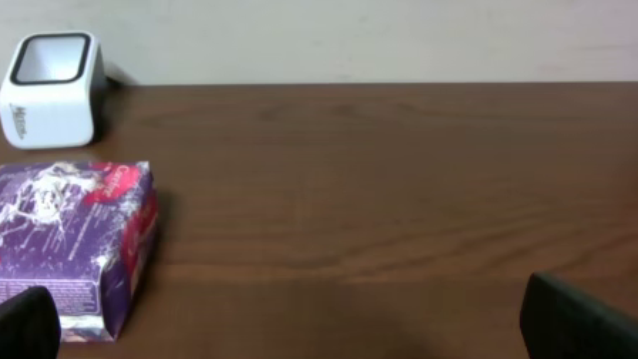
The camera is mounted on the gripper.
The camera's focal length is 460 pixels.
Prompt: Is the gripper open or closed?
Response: Open

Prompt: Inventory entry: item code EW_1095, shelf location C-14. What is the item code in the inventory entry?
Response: The item code is EW_1095.

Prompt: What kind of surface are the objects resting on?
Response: They are resting on a dark brown wooden surface.

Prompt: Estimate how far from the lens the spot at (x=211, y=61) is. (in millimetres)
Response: 582 millimetres

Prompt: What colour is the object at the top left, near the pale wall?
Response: White with a dark rim

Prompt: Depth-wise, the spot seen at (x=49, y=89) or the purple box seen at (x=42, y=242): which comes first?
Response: the purple box

